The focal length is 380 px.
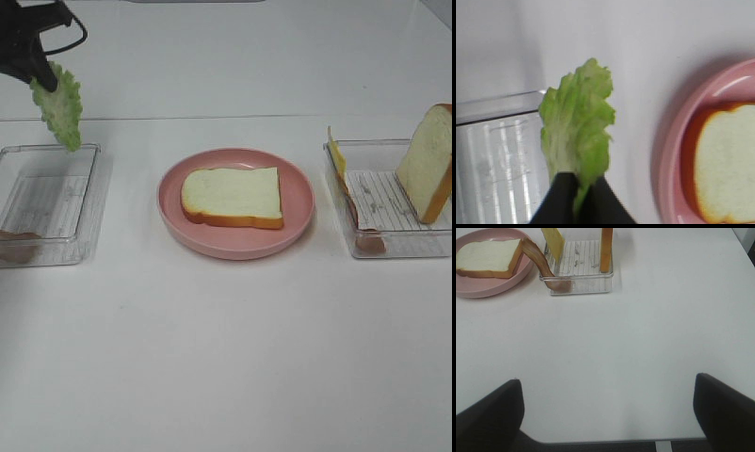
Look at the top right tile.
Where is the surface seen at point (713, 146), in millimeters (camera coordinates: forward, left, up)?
(315, -87, -28)

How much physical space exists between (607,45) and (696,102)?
0.08 metres

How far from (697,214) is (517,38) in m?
0.20

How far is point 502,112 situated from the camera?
0.27 meters

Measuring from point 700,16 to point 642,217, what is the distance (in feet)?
0.59

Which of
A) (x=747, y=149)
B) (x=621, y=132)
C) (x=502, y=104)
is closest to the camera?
(x=502, y=104)

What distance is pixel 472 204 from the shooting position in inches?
10.32

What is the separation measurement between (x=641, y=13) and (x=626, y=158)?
120mm

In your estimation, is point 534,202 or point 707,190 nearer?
point 534,202

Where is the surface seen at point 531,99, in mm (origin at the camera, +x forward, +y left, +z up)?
(274, 55, 9)

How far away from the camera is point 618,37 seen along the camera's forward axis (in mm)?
301

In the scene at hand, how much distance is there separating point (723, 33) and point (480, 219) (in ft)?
0.84

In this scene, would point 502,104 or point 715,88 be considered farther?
point 715,88

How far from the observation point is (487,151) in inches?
10.38

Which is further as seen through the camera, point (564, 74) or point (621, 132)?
point (621, 132)

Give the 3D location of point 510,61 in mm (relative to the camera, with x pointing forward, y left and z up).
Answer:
(266, 69, 36)

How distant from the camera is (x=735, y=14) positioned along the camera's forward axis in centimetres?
34.9

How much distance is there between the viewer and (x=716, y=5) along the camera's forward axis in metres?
0.34

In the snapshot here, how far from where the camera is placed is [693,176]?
31.1 cm

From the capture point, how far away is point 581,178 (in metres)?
0.11

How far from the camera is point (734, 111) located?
0.32 meters

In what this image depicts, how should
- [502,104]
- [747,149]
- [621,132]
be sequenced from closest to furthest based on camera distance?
[502,104], [621,132], [747,149]

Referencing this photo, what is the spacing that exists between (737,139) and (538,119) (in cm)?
16.7
